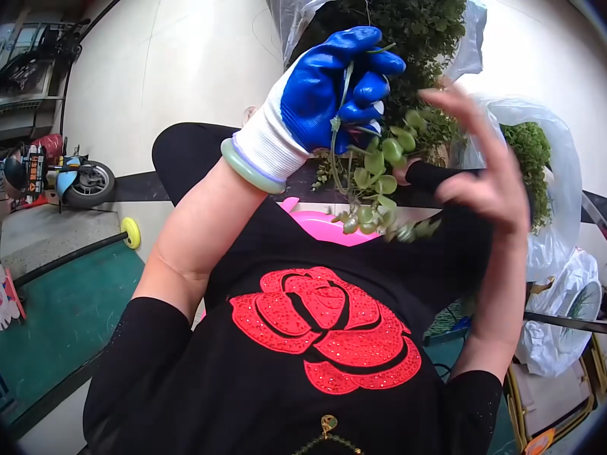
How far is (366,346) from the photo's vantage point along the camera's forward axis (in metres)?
0.191

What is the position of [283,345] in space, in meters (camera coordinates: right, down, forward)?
(-0.015, 0.095, 0.171)

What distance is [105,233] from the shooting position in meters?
1.046

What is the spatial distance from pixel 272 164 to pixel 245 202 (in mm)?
50

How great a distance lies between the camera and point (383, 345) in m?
0.192

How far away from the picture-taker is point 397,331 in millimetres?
211

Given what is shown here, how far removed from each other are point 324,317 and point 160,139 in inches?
15.84

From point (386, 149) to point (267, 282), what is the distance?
204 millimetres

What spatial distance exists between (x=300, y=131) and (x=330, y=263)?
235mm

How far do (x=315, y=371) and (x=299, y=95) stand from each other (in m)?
0.216

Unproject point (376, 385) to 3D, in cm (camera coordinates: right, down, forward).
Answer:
(6.6, 14.1, 16.6)

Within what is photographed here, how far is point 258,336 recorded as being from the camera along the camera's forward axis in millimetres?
173

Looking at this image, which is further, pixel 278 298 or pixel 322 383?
pixel 278 298

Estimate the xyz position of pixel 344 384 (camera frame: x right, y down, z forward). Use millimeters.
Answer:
(37, 139, 170)

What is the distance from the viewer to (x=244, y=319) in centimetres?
18.4

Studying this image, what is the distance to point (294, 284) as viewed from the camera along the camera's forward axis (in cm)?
26.6

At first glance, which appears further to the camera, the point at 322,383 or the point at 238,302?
the point at 238,302

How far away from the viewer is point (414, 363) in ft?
0.582

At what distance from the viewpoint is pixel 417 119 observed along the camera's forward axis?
19.2 centimetres

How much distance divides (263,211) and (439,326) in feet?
2.328
